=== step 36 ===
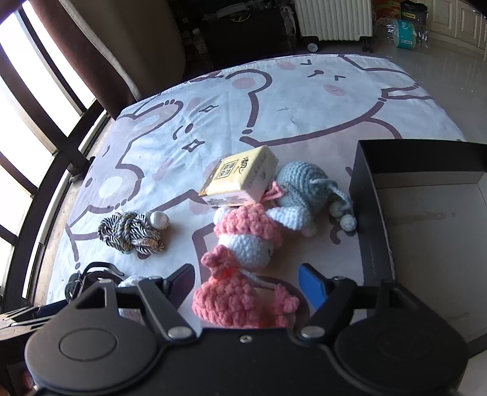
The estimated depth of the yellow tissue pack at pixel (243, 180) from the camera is 18.8 cm.
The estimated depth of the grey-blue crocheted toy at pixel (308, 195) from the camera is 17.5 cm.
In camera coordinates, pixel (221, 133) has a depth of 31.3 cm.
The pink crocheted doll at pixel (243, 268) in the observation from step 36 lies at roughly 16.5 cm from the camera.
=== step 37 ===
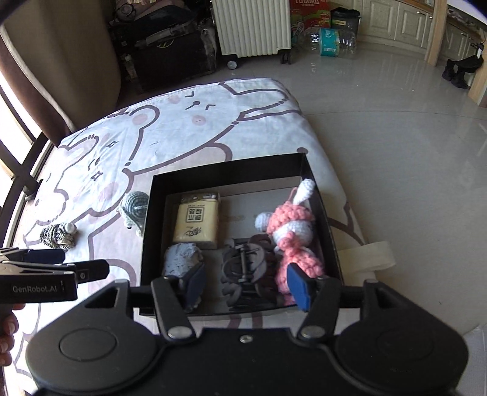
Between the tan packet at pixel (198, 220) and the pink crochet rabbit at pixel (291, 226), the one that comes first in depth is the pink crochet rabbit.
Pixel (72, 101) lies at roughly 52.1 cm from the camera.
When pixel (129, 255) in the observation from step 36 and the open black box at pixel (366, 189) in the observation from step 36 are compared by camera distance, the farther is pixel (129, 255) in the observation from step 36.
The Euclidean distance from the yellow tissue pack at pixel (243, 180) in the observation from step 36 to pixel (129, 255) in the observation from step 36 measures 16.9 cm.
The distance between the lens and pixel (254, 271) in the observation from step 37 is 21.6 cm.
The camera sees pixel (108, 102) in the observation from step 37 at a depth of 78.7 cm.
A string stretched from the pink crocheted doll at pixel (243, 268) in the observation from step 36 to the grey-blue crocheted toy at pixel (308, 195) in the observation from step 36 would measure 7.5 cm.
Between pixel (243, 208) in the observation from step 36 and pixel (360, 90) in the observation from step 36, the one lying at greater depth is pixel (360, 90) in the observation from step 36.
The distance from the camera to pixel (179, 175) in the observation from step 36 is 28.7 cm.
